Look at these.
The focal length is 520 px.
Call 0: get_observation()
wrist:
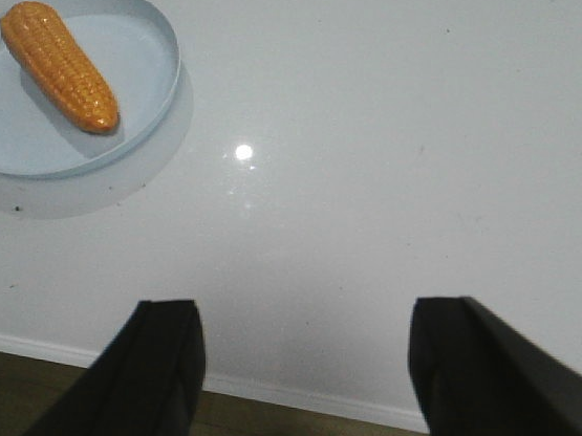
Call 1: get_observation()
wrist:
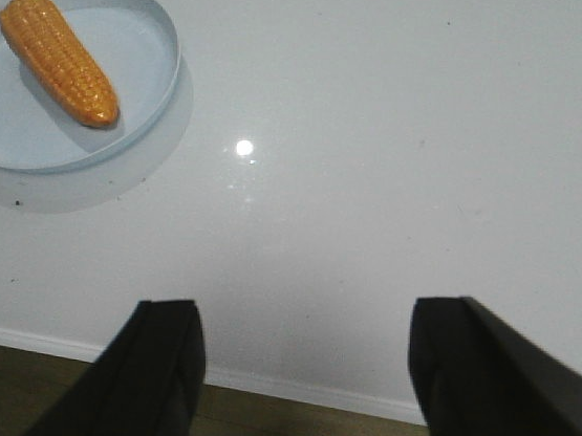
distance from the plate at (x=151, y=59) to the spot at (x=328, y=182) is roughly 18 centimeters
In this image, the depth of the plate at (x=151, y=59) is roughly 41 centimeters.
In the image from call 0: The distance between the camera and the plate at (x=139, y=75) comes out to 41 centimeters.
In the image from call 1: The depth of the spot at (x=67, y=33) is 39 centimeters.
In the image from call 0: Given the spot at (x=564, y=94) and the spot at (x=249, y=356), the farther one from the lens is the spot at (x=564, y=94).
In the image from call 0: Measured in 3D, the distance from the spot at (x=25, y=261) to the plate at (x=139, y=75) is 17 centimeters.
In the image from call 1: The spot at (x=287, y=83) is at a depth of 40 centimeters.
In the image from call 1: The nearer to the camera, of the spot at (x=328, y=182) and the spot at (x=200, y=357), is the spot at (x=200, y=357).
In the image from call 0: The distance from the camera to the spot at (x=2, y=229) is 36 centimeters.
